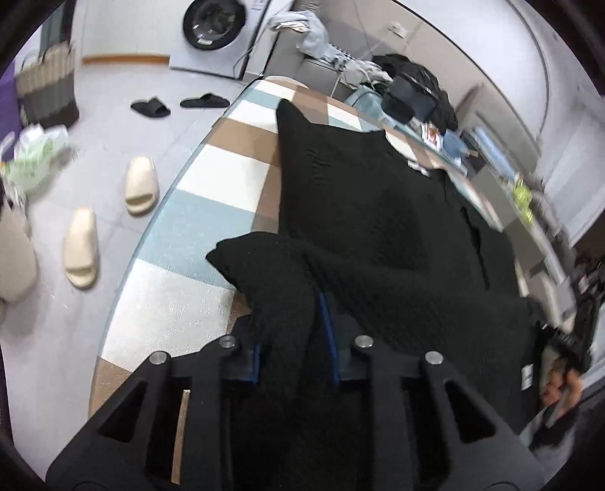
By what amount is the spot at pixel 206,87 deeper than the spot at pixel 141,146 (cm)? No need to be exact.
about 46 centimetres
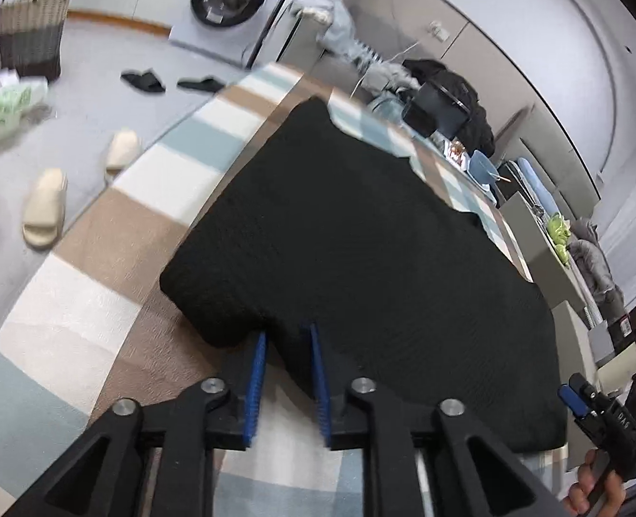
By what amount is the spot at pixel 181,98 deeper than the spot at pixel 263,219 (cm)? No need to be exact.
about 88 centimetres
